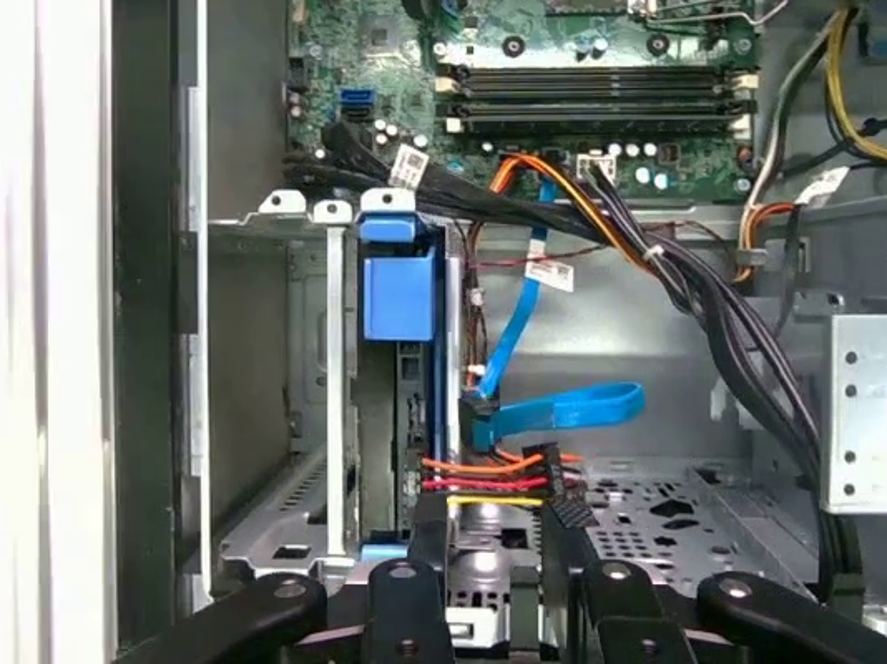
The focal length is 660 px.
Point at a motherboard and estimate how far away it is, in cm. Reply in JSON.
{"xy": [562, 15], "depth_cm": 34.4}
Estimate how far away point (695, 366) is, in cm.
36.2
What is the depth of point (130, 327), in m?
0.20
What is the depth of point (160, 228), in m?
0.20
